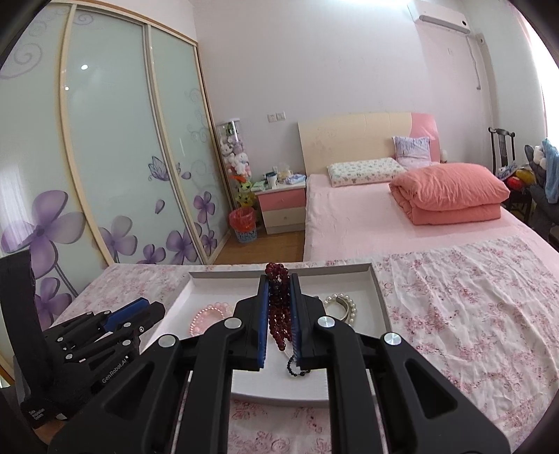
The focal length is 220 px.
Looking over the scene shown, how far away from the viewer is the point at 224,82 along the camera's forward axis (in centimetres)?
183.9

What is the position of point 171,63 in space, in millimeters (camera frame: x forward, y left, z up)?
(1296, 935, 1423)

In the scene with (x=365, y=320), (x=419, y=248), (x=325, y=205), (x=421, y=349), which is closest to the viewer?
(x=421, y=349)

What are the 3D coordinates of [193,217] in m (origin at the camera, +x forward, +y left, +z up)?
(1.660, 0.694, 0.078)

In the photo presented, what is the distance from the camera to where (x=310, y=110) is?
187.8cm

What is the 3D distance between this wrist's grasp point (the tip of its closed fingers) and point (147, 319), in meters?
0.122

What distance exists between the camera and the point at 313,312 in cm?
8.4

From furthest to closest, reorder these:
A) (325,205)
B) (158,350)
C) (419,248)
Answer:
(325,205)
(419,248)
(158,350)

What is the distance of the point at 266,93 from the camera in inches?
73.07

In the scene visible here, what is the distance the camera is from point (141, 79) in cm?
102.4

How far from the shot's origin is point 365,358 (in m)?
0.061

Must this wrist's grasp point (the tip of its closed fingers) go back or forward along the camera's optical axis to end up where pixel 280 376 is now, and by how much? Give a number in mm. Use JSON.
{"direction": "forward", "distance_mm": 74}

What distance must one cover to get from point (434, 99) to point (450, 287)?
239.6cm

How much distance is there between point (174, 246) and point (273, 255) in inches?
31.46

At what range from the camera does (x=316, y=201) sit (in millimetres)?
1487

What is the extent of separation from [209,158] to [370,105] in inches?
66.69

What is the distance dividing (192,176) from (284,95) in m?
1.186

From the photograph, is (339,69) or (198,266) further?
(339,69)

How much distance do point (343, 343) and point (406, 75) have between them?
2.510m

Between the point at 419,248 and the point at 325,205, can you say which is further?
the point at 325,205

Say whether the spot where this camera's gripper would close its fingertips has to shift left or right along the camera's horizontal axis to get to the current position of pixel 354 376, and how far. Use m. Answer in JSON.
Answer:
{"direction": "right", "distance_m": 0.020}

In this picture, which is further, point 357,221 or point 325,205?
point 325,205

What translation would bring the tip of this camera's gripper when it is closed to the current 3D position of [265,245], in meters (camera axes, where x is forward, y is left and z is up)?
(1.830, 0.123, -0.133)

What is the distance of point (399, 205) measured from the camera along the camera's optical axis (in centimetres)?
118.7

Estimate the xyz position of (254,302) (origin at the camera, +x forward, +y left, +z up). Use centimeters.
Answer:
(9.2, 1.1, -3.4)

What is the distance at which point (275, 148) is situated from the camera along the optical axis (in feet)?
6.892

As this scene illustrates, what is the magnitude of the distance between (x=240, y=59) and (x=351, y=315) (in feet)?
7.855
